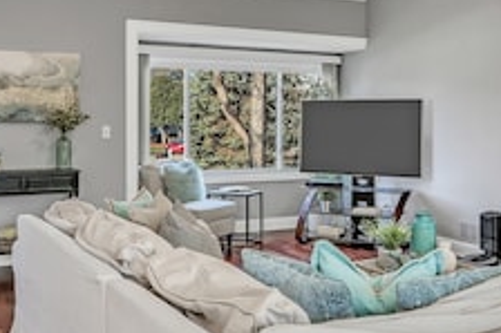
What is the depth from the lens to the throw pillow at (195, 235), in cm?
290.8
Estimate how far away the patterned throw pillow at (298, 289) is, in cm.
182.5
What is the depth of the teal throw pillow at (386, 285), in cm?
192.7
